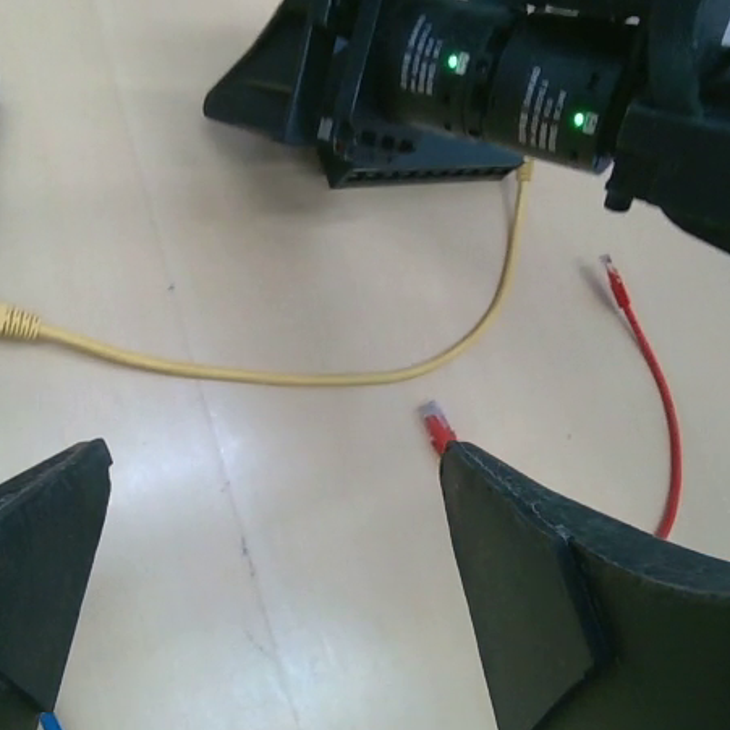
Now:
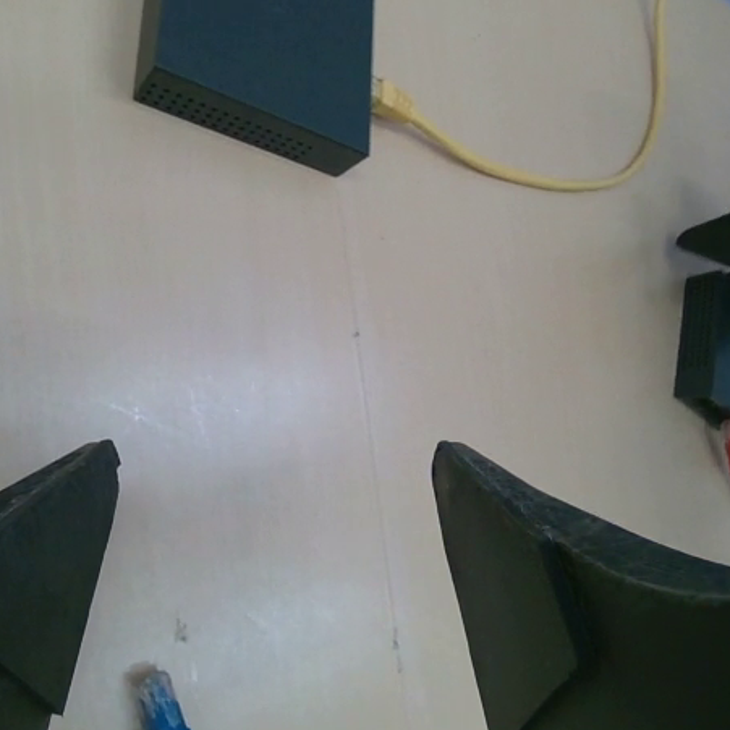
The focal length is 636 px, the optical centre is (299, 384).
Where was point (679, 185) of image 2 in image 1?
hidden
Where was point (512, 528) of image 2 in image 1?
on the gripper
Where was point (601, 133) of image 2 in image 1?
hidden
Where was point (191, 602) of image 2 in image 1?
hidden
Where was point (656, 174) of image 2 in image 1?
hidden
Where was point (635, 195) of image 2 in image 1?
hidden
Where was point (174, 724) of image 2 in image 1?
hidden
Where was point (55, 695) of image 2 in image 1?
on the gripper
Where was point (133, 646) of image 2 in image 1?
out of view
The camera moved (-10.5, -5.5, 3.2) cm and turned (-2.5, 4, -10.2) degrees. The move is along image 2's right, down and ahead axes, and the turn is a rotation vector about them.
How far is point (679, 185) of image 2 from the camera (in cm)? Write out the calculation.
In image 1: hidden, so can't triangulate
Estimated depth ≈ 48.1 cm
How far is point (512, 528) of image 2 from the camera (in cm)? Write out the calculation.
In image 1: it moves with the camera, so can't triangulate
Estimated depth ≈ 9.8 cm
